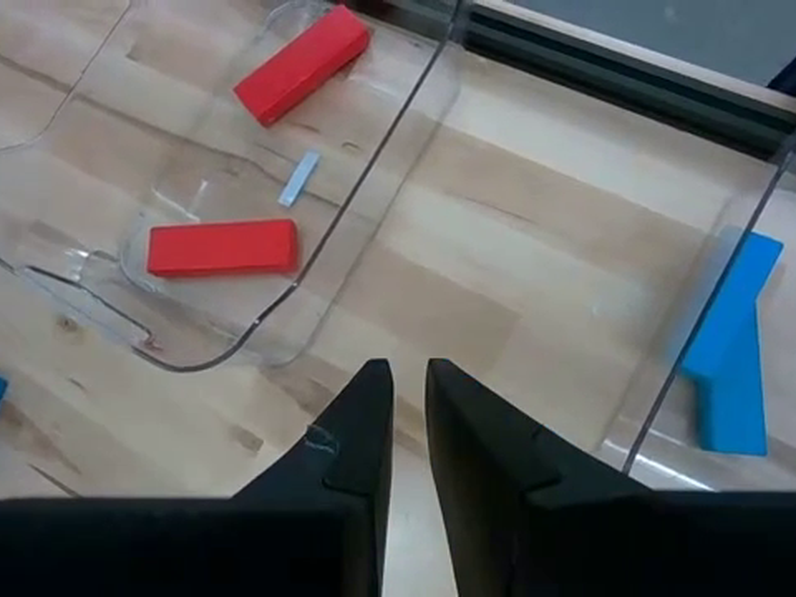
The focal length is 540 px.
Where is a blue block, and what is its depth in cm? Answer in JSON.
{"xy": [722, 345], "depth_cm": 25.6}
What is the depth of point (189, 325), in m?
0.331
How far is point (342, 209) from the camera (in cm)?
33.1
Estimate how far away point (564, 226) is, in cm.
30.6
